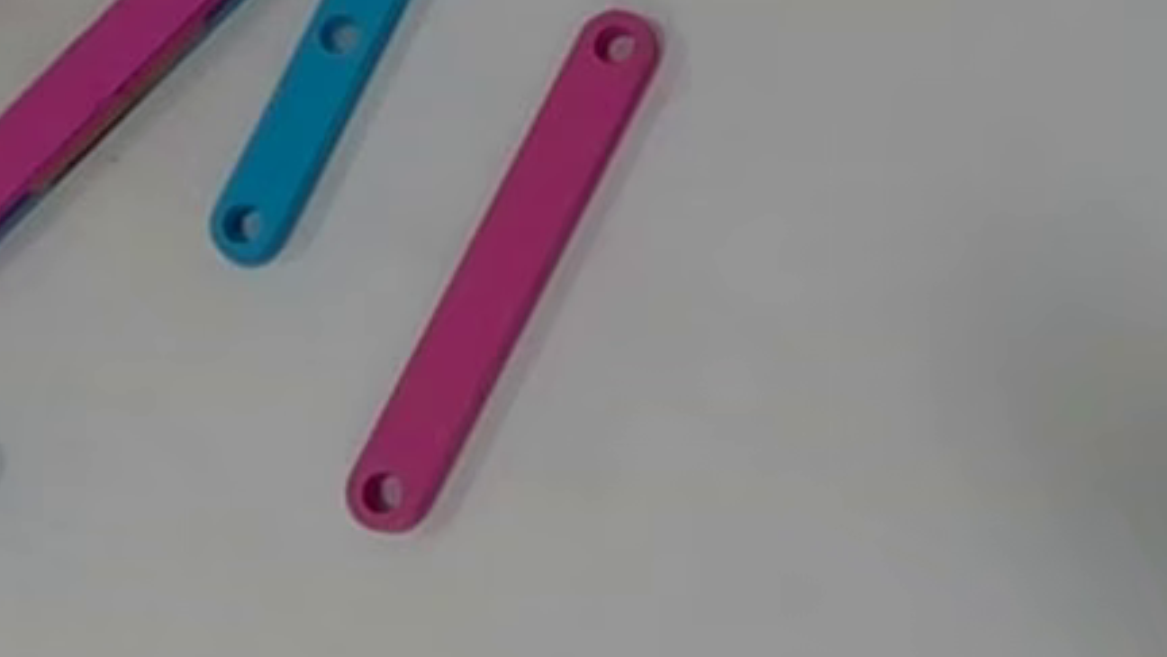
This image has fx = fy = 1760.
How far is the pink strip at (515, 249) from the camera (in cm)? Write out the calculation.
Physical size ≈ 13.1 cm
Endpoints: (372, 529), (636, 14)
Apparent size = sqrt((636 - 372)^2 + (529 - 14)^2) = 579 px
Depth = focal length * physical size / apparent size = 1760 * 13.1 / 579 = 39.8 cm
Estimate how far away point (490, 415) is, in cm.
39.1
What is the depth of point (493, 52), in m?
0.416
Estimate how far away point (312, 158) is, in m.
0.416
